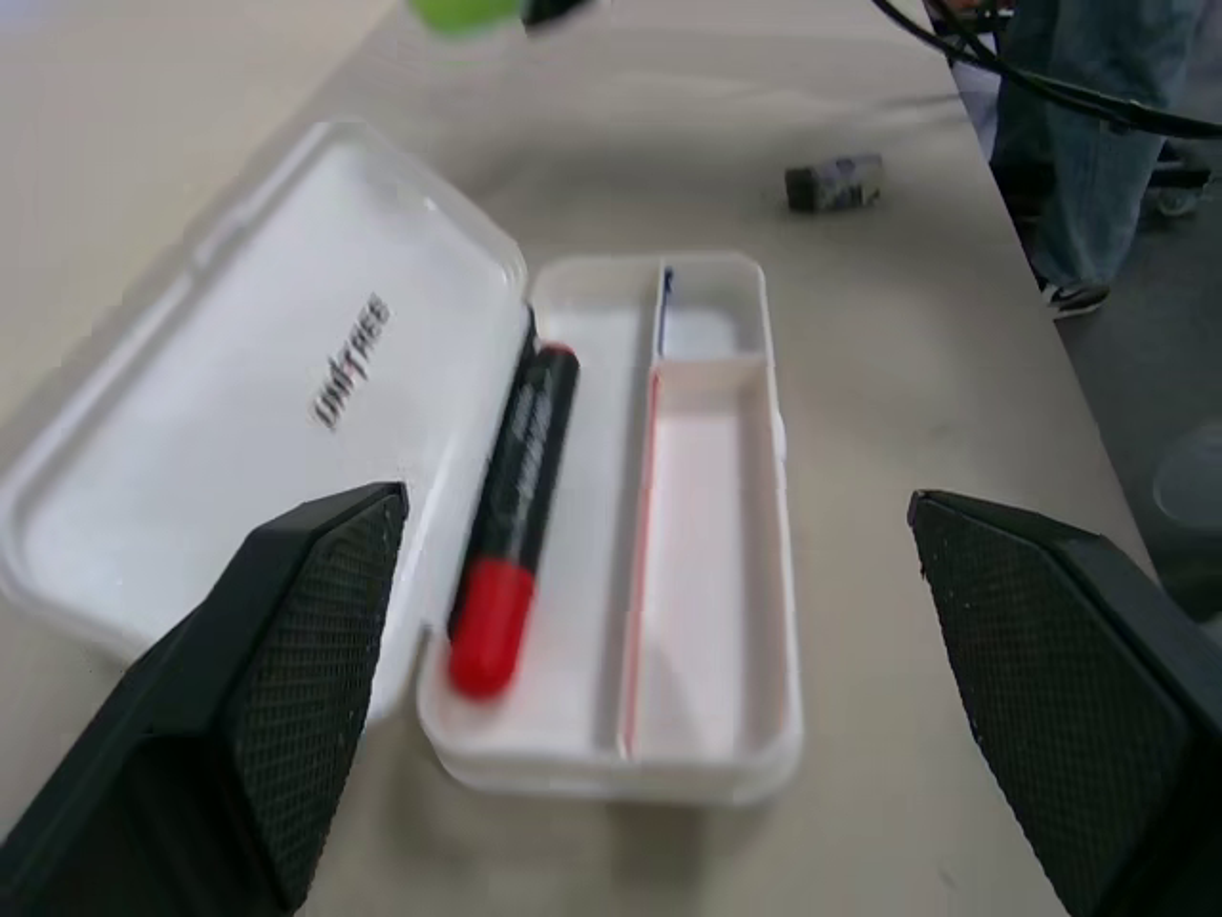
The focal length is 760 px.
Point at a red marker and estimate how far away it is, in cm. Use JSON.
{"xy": [489, 625], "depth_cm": 17.0}
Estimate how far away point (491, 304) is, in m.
0.25
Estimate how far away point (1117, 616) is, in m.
0.07
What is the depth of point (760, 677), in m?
0.17
